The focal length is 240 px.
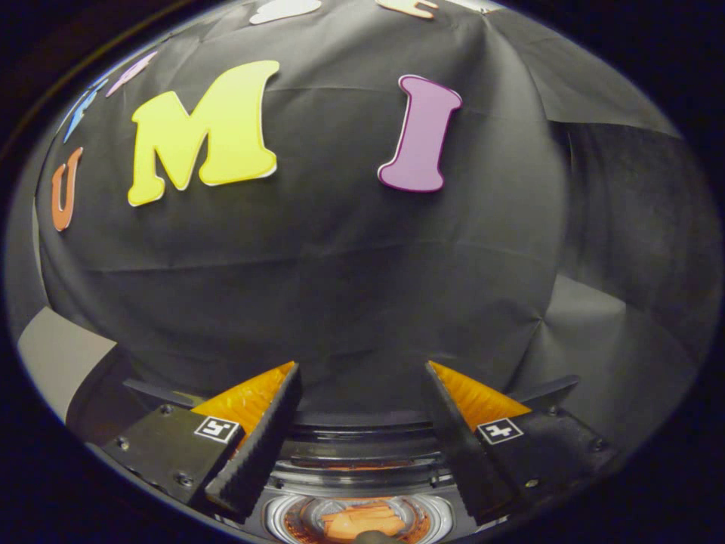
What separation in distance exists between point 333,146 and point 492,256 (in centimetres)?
39.5

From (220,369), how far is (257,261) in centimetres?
38.9

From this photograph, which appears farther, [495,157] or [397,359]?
[397,359]

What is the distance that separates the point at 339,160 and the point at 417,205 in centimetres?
16.7

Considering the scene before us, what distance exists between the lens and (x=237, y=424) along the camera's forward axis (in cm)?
6.5

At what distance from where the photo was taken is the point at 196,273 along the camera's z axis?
0.424 meters

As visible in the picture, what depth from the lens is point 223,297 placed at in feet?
1.486

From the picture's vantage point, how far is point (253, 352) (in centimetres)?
51.6

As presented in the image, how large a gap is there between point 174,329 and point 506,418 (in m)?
0.691

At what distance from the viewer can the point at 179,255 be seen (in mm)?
402

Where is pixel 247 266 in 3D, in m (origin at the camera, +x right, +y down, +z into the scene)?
(-0.221, -0.013, 0.431)

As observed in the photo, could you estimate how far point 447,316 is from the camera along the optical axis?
517 mm

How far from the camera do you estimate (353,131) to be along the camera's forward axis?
34.5 centimetres

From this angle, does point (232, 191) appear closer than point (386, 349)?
Yes

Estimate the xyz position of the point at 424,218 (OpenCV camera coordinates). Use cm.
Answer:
(11.5, -11.4, 43.3)

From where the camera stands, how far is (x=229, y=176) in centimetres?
34.8

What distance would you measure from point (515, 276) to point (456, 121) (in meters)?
0.392

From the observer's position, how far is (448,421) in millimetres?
83

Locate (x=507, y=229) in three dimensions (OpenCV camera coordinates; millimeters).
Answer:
(302, -104, 435)

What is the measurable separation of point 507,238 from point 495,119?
296mm

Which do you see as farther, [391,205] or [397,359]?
[397,359]
